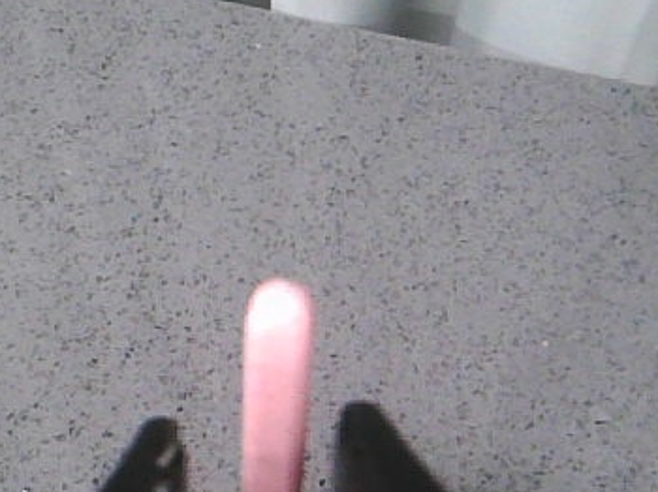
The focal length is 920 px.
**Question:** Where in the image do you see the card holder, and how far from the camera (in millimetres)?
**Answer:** Not in the image.

**Question:** Do you have the pink chopstick in sight?
**Answer:** Yes.

